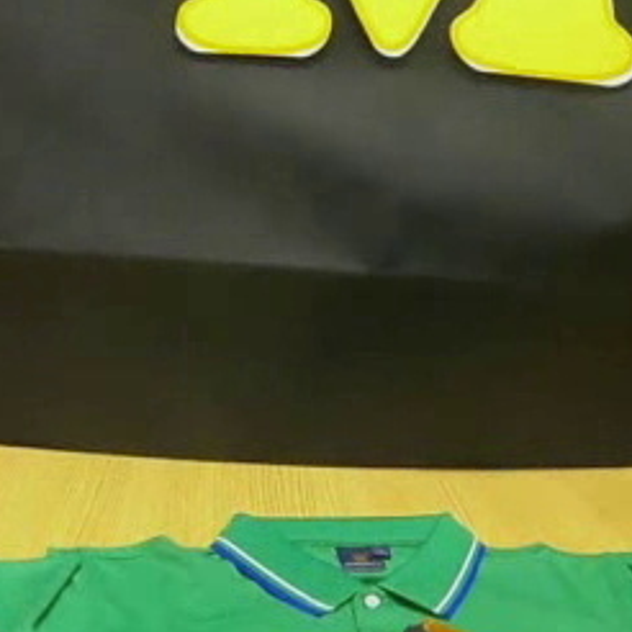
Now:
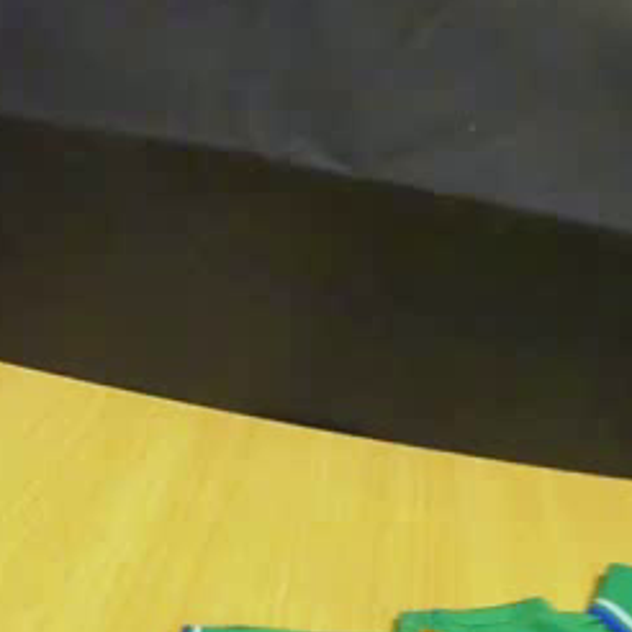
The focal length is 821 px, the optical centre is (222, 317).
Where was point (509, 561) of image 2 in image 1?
[155, 515]
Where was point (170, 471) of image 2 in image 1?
out of view
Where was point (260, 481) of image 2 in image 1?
out of view
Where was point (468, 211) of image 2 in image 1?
[93, 262]
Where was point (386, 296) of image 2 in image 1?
[47, 334]
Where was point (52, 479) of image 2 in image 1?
out of view
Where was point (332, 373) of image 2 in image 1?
[21, 399]
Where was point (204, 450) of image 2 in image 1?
out of view
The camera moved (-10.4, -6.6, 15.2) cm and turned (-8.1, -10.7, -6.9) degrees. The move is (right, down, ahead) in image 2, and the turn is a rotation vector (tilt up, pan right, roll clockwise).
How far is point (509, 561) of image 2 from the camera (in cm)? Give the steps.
Match in image 1: (155, 515)
Lens distortion: too large to triangulate
Estimated depth ≈ 36.8 cm
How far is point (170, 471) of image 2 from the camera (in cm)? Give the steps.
Match in image 1: out of view, so can't triangulate
Estimated depth ≈ 41.4 cm
